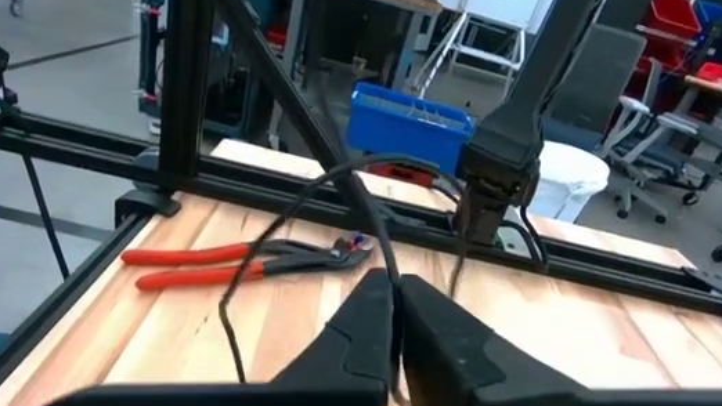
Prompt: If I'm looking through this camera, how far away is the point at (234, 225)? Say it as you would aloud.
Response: forty-eight centimetres

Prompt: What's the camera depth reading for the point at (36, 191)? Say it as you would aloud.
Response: fifty-seven centimetres

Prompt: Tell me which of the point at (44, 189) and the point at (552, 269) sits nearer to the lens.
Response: the point at (552, 269)

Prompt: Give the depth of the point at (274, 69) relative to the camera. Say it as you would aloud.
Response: forty-five centimetres

